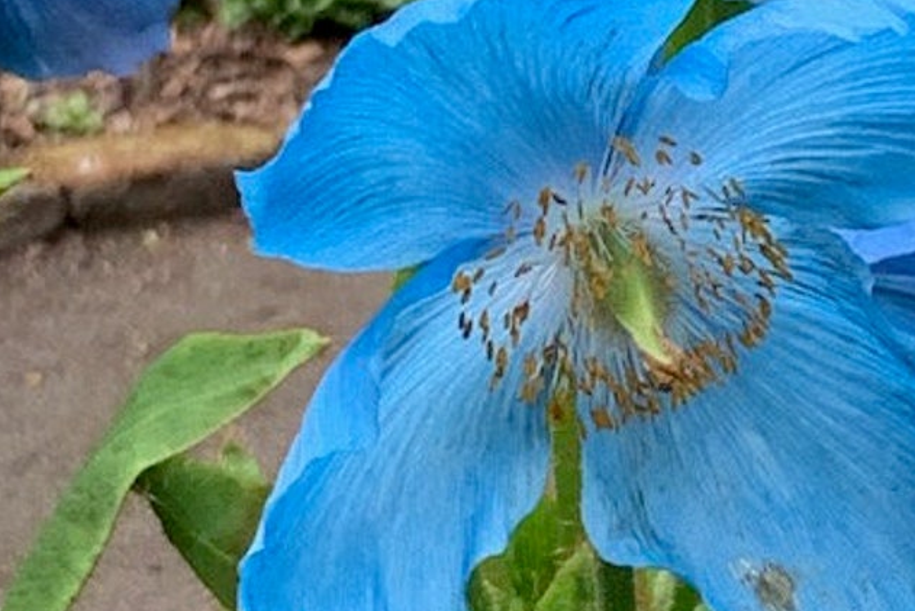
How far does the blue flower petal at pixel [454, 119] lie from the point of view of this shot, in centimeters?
roughly 43.8 centimeters
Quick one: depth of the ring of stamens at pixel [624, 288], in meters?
roughly 0.468 meters
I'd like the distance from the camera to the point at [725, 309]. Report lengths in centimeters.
roughly 47.5 centimeters
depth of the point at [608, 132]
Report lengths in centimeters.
roughly 45.4 centimeters
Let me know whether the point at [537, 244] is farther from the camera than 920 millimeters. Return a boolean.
false
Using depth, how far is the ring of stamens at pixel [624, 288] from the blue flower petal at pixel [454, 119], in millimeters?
roughly 41 millimeters
